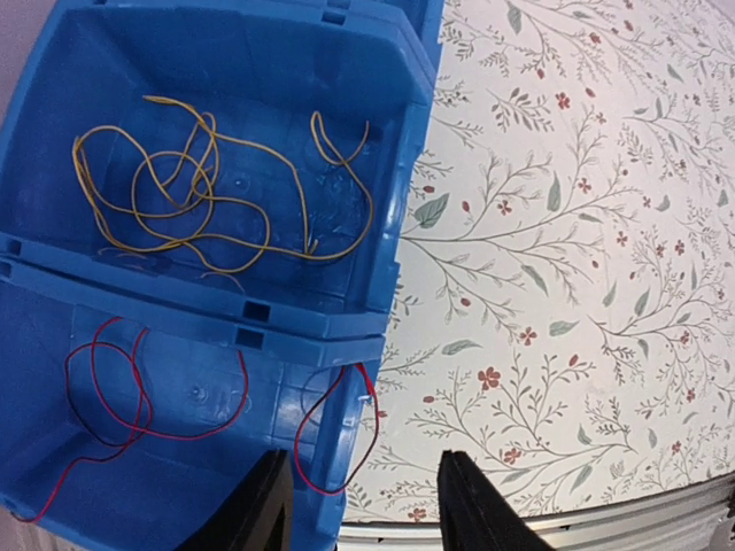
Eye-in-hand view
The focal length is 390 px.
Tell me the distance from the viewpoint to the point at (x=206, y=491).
230 millimetres
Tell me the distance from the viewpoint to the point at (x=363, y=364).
212 millimetres
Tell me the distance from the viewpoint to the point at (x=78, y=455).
207 millimetres
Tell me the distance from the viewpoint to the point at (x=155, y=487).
214 millimetres
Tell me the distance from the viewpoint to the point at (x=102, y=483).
191 millimetres
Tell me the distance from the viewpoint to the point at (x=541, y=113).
295 millimetres
